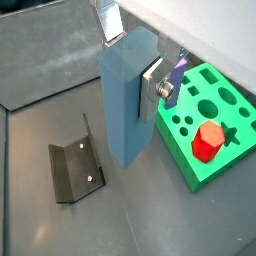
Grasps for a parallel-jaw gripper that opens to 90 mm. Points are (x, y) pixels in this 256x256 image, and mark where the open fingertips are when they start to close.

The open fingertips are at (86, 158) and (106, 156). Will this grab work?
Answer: Yes

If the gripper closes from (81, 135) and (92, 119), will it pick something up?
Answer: Yes

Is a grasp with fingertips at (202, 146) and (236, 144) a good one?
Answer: No

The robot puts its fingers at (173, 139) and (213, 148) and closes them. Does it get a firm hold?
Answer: No

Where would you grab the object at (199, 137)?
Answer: [[190, 132], [222, 157]]

